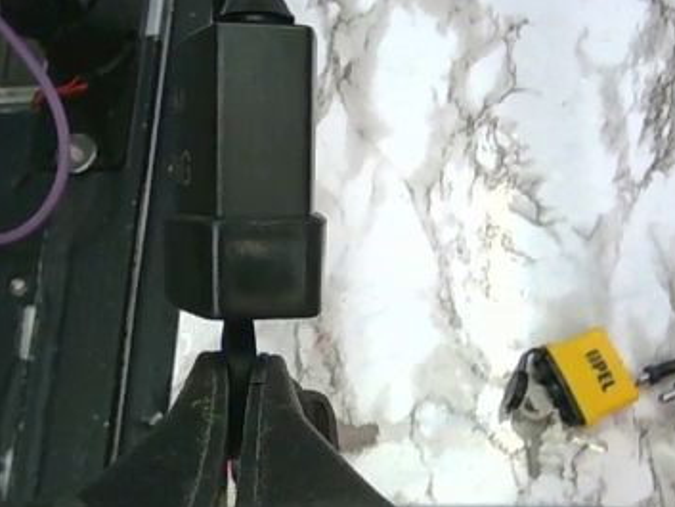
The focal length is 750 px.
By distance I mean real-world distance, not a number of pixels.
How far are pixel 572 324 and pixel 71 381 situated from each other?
0.31 meters

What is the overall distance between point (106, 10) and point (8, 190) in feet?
0.47

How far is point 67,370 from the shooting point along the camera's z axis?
0.47 m

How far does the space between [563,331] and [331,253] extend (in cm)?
14.5

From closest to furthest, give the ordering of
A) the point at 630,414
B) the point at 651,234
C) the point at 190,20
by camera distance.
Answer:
1. the point at 630,414
2. the point at 651,234
3. the point at 190,20

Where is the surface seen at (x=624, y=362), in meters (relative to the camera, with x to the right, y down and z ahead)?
(0.152, 0.058, 0.411)

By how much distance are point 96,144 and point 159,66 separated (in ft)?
0.25

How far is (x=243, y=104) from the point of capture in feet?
0.39

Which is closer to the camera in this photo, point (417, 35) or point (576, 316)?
point (576, 316)

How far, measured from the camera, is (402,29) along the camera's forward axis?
527 millimetres

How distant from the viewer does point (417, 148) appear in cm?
49.5

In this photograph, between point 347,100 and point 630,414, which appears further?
point 347,100

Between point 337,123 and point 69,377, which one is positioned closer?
point 69,377

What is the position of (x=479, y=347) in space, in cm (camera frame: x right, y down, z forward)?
(8.2, 5.5, 44.6)

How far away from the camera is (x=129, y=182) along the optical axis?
0.51 m

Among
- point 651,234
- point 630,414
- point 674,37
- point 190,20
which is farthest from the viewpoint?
point 190,20

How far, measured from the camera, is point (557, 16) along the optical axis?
0.52 metres

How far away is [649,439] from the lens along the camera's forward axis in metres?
0.42

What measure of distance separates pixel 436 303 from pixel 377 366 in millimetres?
52

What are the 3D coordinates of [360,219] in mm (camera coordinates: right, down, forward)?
(14, -22, 482)

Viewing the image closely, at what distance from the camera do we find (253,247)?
119 millimetres

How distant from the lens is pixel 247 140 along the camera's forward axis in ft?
0.39

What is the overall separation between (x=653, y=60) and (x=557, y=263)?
0.15 metres
